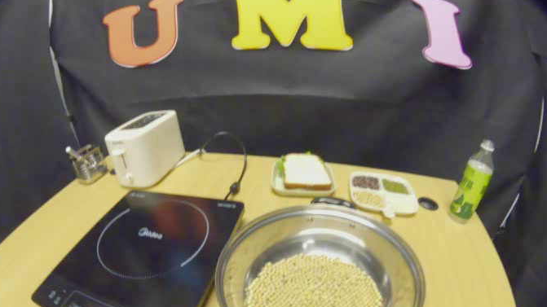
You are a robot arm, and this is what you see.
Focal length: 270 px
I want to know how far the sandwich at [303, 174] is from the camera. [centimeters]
60.6cm

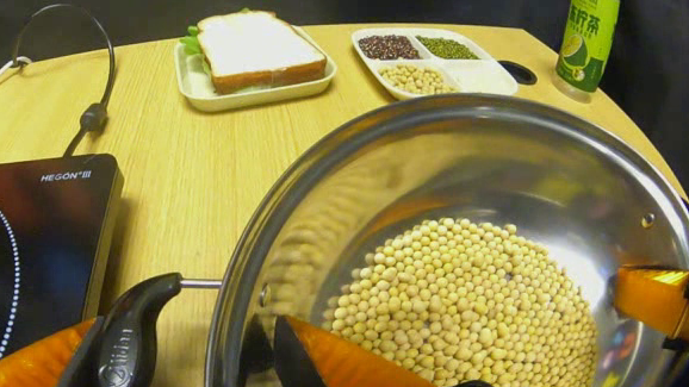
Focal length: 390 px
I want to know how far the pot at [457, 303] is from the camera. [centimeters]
18.3cm

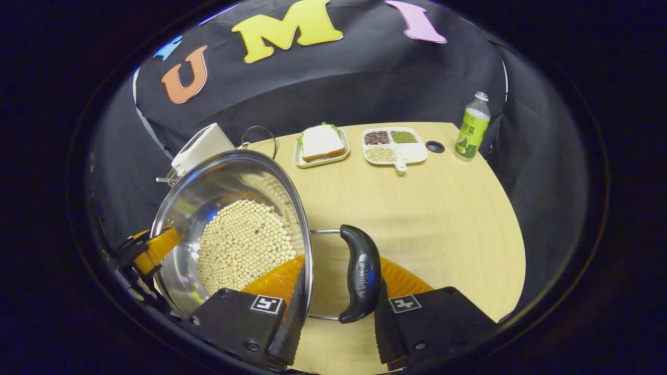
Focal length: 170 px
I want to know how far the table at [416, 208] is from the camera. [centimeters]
29.7cm

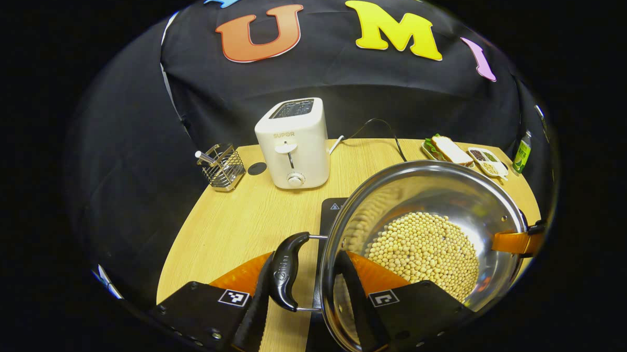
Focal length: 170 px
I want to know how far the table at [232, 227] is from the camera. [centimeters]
26.7cm

